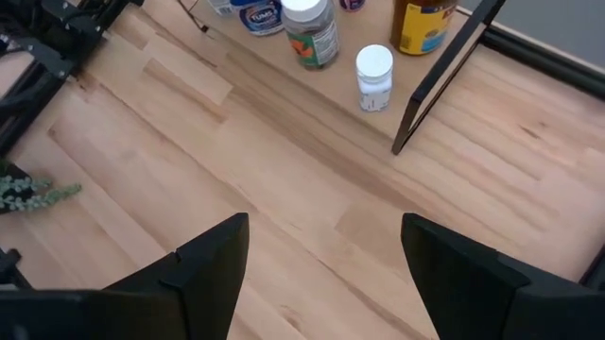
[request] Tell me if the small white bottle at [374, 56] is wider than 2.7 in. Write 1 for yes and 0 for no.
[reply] 0
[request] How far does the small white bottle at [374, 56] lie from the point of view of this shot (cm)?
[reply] Estimated at 33.3 cm.
